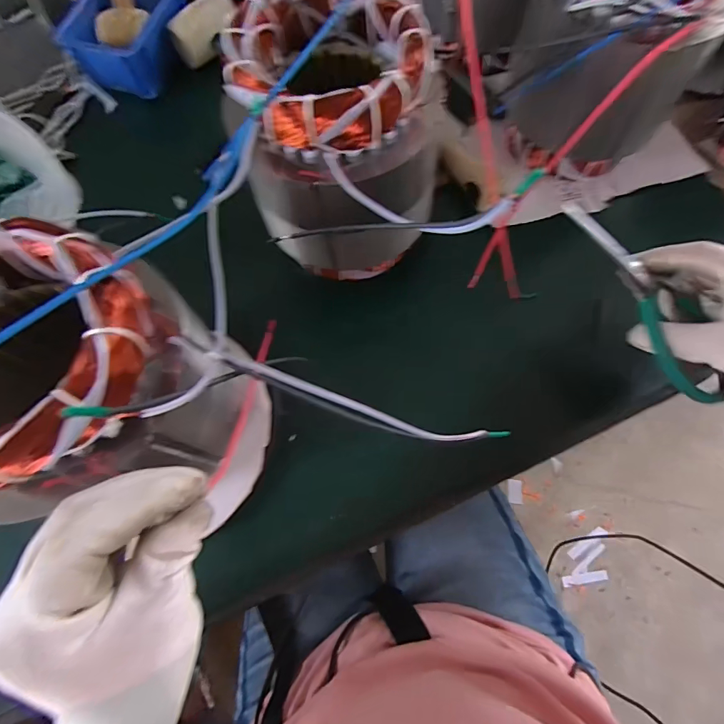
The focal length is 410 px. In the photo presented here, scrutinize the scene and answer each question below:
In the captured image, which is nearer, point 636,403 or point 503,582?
point 636,403

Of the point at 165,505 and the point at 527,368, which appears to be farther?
the point at 527,368

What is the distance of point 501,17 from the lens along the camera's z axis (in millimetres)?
397

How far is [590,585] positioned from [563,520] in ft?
0.523

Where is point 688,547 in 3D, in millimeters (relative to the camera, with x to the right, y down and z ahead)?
(834, 475, 982)

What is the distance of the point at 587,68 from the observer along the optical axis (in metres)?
0.364

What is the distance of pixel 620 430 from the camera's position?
1.093 m

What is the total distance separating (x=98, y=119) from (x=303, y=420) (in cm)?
43.8

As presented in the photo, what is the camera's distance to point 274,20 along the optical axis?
28.7cm

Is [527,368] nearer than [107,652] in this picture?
No

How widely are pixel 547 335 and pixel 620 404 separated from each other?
3.48 inches

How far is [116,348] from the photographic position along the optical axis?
19.2 centimetres

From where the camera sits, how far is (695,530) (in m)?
1.001

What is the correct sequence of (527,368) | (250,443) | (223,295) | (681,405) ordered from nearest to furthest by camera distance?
(223,295)
(250,443)
(527,368)
(681,405)

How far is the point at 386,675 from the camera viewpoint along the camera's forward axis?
316 millimetres

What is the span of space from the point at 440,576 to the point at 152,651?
38.3 cm

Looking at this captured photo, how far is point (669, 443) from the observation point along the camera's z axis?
3.621ft

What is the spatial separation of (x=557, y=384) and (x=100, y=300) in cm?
34.8

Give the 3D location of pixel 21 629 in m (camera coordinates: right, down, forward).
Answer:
(-0.127, 0.100, 0.156)

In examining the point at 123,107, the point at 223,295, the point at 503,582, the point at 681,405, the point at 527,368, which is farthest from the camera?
the point at 681,405

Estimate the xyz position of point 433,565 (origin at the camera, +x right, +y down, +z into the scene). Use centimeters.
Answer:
(8.9, 25.2, 49.2)

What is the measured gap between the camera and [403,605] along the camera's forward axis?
416mm

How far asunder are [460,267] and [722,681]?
1137 millimetres
